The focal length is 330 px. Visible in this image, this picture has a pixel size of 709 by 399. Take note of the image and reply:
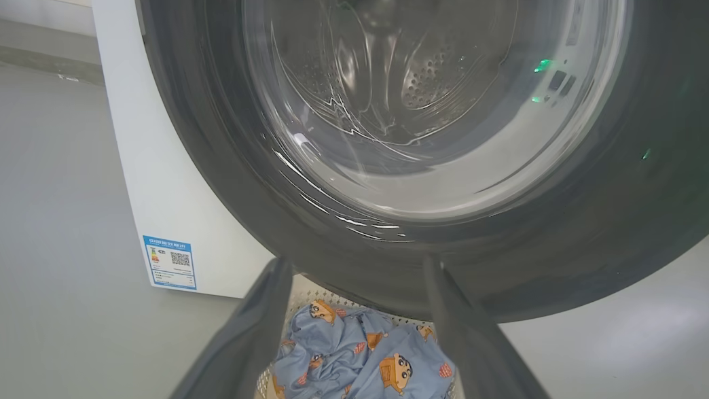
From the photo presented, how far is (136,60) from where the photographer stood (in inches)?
12.85

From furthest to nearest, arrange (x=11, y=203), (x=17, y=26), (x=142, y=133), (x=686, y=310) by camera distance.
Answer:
(x=17, y=26) > (x=686, y=310) > (x=11, y=203) > (x=142, y=133)

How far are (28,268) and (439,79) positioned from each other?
694 millimetres

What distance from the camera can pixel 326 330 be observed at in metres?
0.475

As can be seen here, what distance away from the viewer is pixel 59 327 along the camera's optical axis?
478 millimetres

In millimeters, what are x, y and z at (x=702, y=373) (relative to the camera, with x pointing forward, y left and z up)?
(644, -744, -373)

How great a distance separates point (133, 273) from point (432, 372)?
1.670 feet

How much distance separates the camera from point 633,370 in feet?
2.049

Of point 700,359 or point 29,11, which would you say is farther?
point 29,11

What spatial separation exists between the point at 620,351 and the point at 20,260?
3.721 feet

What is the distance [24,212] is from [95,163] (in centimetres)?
18.6

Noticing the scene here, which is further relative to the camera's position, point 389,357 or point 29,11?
point 29,11

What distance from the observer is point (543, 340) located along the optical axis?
25.25 inches

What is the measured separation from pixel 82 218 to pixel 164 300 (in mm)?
268

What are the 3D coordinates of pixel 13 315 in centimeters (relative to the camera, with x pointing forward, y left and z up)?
(47.6, 49.6, -16.9)

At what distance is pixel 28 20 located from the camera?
3.288 ft

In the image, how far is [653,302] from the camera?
802mm

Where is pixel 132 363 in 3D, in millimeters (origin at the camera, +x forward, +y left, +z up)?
(463, 307, -227)

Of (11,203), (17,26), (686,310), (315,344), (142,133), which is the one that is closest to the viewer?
(142,133)

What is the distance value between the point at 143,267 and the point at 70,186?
0.972 feet

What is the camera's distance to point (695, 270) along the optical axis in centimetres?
93.3

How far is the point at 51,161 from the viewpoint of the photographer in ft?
2.466
